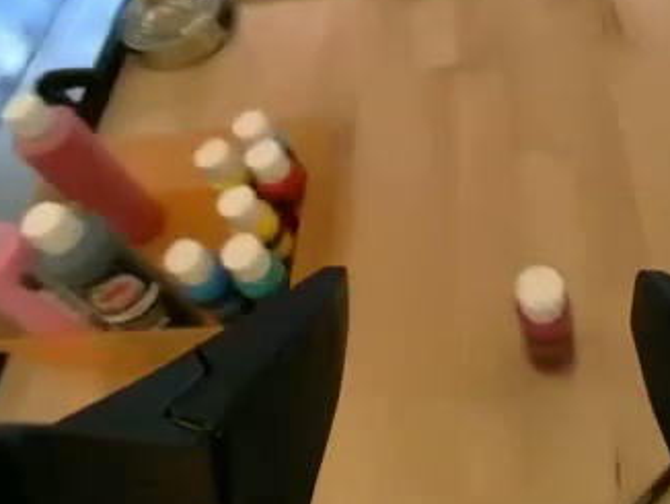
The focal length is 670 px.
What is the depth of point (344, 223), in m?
0.56
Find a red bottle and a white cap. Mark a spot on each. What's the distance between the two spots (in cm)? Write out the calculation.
Red bottle: at (58, 145), depth: about 48.7 cm
White cap: at (537, 289), depth: about 37.8 cm
Difference across the image: about 34.5 cm
Depth difference = 48.7 - 37.8 = 10.9 cm
Total distance = sqrt(difference across the image^2 + depth difference^2) = sqrt(34.5^2 + 10.9^2) = 36.2 cm
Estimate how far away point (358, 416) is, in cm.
46.0
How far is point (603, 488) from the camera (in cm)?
40.2
